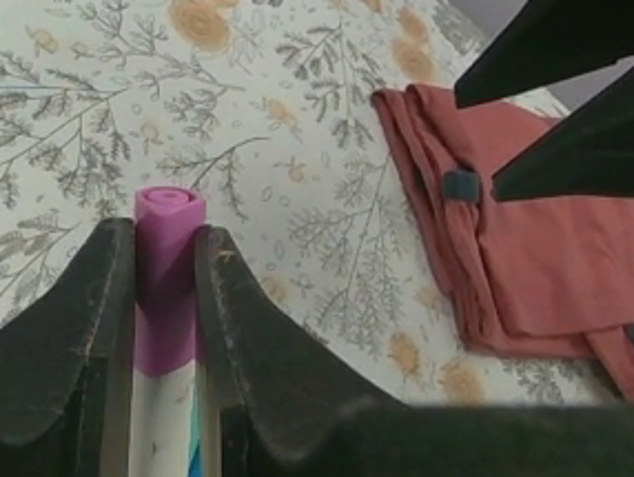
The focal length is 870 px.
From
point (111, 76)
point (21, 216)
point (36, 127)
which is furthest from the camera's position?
point (111, 76)

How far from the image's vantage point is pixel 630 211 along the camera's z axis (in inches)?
24.16

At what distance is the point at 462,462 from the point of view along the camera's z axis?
0.114 feet

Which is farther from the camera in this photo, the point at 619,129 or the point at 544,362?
the point at 544,362

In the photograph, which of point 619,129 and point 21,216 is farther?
point 21,216

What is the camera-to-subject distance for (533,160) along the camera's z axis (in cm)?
32.8

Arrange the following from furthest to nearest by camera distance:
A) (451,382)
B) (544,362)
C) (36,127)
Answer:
(544,362) → (451,382) → (36,127)

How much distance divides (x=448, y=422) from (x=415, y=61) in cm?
59.1

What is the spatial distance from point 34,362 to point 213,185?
13.58 inches

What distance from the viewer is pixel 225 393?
8.2 centimetres

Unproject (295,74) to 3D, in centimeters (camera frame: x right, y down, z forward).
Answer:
(-1.3, -9.7, 51.4)

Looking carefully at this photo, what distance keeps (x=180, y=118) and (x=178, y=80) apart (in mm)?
26

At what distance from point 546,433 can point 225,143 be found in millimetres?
418

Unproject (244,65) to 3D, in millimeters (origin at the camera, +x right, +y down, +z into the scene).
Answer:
(-41, -98, 489)

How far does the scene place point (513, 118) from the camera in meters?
0.576

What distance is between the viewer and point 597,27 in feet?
1.149

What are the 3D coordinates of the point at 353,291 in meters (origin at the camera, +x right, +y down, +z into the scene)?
(0.017, 0.026, 0.455)

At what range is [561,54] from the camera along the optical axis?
0.357m

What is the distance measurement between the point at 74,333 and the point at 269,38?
442mm

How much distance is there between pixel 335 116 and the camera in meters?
0.518

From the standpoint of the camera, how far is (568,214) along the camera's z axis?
0.570 metres

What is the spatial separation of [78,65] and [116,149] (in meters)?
0.049

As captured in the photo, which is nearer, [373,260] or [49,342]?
[49,342]
